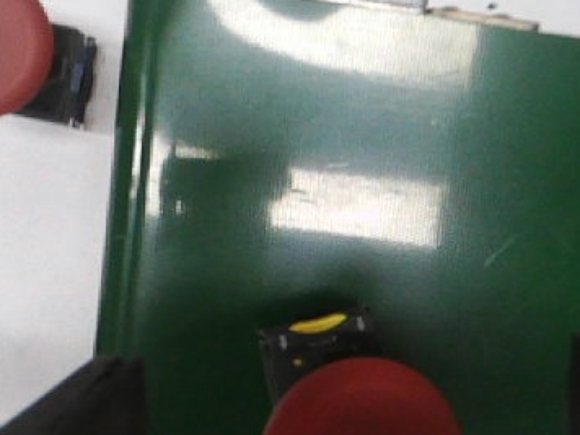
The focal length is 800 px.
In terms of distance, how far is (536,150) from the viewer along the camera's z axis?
0.221 metres

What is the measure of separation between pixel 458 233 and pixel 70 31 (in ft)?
0.421

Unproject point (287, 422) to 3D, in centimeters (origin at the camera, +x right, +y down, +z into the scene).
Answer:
(0.0, 4.1, 16.0)

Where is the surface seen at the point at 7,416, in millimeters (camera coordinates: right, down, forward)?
(-96, 68, 284)

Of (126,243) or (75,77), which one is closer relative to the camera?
(126,243)

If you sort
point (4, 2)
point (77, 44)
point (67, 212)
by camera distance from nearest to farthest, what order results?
point (4, 2) < point (77, 44) < point (67, 212)

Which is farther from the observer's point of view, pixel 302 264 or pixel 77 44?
pixel 77 44

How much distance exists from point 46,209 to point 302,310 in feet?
0.356

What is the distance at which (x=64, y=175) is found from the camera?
0.280 m

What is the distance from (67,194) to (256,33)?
0.103 meters

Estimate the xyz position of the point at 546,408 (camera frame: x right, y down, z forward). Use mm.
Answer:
(74, 55, 226)

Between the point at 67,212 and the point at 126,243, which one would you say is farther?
the point at 67,212

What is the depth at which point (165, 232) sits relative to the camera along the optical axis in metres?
0.216

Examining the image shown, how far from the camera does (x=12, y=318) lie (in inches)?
11.12

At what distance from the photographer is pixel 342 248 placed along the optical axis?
22.0cm

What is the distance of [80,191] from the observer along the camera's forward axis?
281 millimetres

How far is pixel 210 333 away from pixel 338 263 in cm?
3.9

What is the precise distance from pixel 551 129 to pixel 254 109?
0.083 meters

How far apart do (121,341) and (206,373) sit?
0.024 metres

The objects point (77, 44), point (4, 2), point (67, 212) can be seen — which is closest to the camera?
point (4, 2)

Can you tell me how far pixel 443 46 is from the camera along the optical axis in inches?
8.55

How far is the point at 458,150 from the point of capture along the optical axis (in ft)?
0.722

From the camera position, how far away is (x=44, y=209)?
0.920 feet
